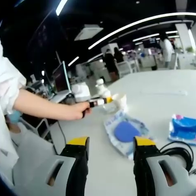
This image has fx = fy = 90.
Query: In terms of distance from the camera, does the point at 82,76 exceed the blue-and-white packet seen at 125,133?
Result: Yes.
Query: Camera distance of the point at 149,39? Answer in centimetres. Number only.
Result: 228.4
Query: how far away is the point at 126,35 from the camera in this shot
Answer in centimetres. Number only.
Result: 360.6
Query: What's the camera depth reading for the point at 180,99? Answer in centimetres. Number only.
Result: 27.3
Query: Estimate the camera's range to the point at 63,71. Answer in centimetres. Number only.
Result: 61.9
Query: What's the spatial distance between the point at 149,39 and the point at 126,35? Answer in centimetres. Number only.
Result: 183.5
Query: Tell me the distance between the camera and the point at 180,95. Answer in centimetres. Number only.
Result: 29.1
